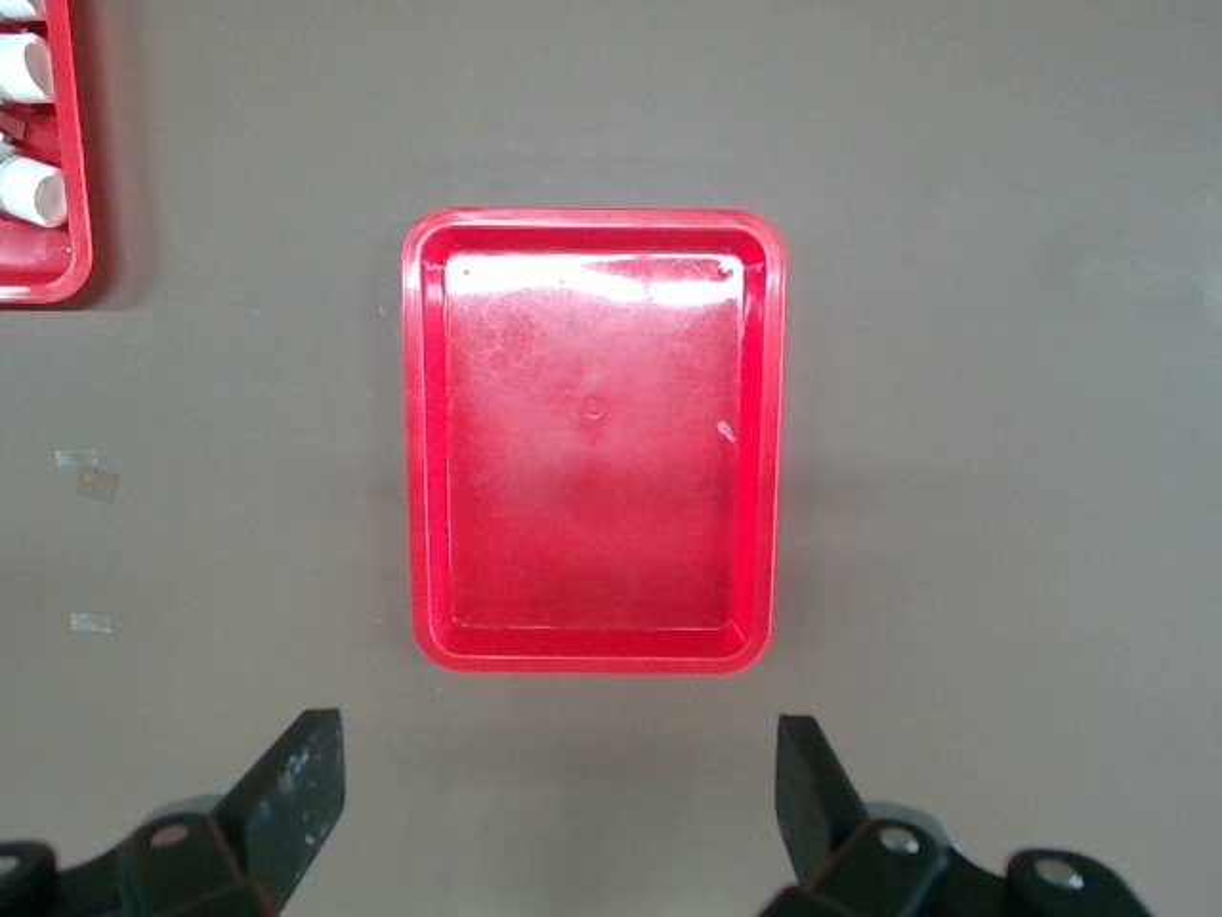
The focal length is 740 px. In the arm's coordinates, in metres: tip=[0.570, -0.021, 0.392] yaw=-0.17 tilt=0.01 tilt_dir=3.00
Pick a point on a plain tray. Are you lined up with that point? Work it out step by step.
Plain tray: at (594, 442)
Going straight down, the gripper lands at: (603, 480)
Gap right in the image ≈ -0.006 m
Gap up in the image ≈ 0.028 m
Image right, in the arm's axes = (cos(yaw), sin(yaw)) = (cos(-0.17), sin(-0.17)) = (0.986, -0.169)
Image up, in the arm's axes = (-sin(yaw), cos(yaw)) = (0.169, 0.986)
Move = gap right × image right + gap up × image up = -0.006 × (0.986, -0.169) + 0.028 × (0.169, 0.986) = (-0.001, 0.029) m
Goal = tip + move = (0.570, -0.021) + (-0.001, 0.029) = (0.569, 0.008) m
Distance to move = √((-0.001)² + 0.029²) = 0.029 m
Lined up (within 0.02 m)? 0.029 ≥ 0.02, so no
